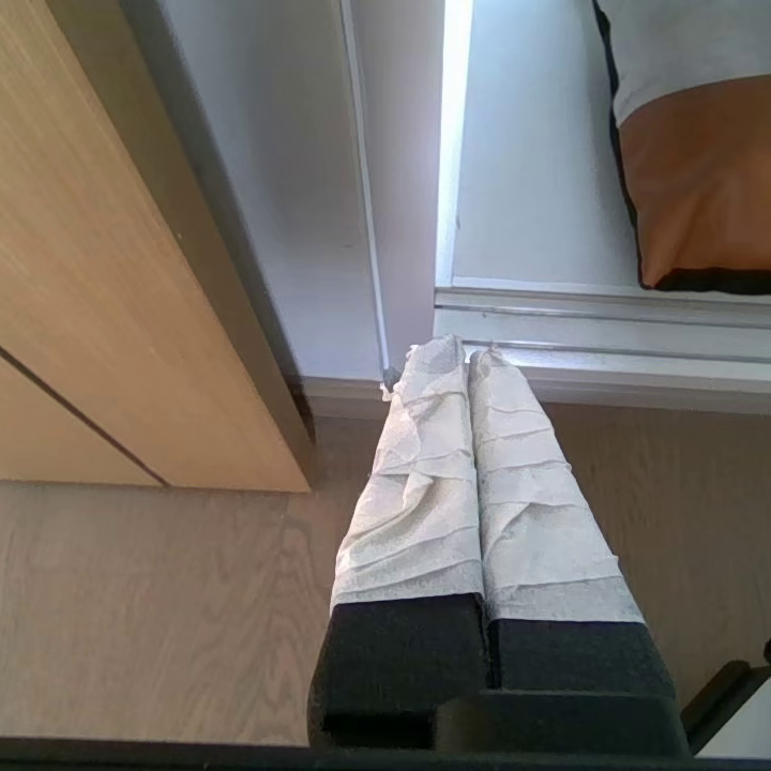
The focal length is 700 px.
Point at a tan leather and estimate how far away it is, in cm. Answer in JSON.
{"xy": [722, 142], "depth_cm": 67.2}
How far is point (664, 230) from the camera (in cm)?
66.2
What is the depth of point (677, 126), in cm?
69.9
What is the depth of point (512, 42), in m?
0.905
